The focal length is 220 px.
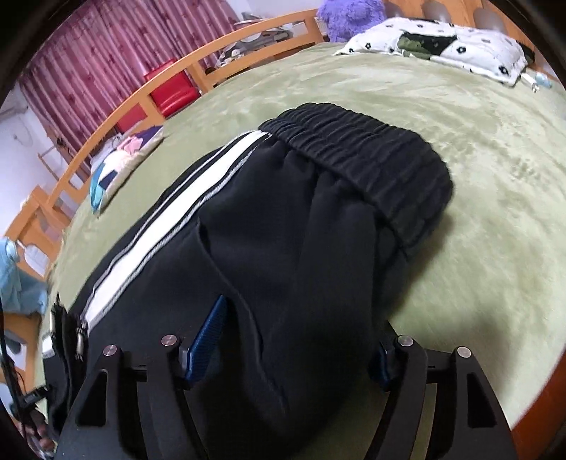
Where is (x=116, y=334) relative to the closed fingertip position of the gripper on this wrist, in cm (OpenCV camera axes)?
(-16.1, 5.1, 1.3)

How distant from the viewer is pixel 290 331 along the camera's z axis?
0.083 m

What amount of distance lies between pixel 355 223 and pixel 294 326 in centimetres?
4.7

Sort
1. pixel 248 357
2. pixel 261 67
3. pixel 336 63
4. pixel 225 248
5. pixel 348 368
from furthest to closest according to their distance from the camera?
1. pixel 261 67
2. pixel 336 63
3. pixel 225 248
4. pixel 248 357
5. pixel 348 368

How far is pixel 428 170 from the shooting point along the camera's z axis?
0.278 feet

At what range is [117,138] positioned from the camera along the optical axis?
1.457 meters

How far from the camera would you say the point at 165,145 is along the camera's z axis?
0.537 meters

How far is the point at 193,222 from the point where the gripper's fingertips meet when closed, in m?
0.085

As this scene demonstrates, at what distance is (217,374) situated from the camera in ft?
0.303

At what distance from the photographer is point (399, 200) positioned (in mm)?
82

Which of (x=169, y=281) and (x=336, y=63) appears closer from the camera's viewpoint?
(x=169, y=281)

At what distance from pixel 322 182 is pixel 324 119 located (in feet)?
0.165

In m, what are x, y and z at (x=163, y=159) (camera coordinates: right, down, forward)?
(-0.299, -0.195, 0.438)

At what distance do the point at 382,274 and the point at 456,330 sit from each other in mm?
52

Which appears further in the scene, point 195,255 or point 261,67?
point 261,67

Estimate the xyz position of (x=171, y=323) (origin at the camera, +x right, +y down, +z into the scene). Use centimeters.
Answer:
(-7.8, 5.6, 12.3)

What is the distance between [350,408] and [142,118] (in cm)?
236.9

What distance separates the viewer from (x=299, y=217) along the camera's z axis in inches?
4.06

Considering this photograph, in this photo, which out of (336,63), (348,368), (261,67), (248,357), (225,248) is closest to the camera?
(348,368)

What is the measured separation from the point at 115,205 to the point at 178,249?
1.564 ft

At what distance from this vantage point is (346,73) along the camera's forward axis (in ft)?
1.177

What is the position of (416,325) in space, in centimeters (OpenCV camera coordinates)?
(6.2, 4.1, 8.7)

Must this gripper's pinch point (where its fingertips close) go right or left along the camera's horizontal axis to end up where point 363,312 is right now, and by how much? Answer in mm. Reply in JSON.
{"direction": "right", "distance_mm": 26}

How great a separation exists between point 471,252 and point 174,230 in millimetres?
202

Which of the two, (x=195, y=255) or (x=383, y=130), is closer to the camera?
(x=383, y=130)

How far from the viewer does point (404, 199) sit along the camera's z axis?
8.2cm

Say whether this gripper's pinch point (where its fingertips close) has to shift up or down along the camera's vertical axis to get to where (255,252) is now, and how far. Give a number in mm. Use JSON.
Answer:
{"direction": "up", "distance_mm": 30}
